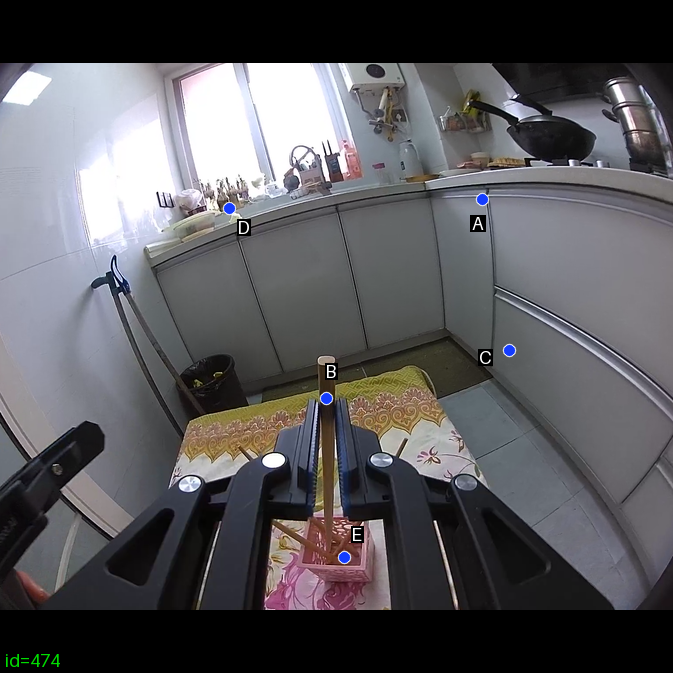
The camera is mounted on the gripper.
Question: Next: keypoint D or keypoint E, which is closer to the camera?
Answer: keypoint E

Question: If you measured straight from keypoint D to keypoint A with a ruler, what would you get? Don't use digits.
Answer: one hundred thirty-four centimetres

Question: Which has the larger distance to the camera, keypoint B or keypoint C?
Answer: keypoint C

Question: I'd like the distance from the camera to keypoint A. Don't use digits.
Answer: sixty-eight centimetres

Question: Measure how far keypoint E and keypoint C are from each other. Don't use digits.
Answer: eighty-one centimetres

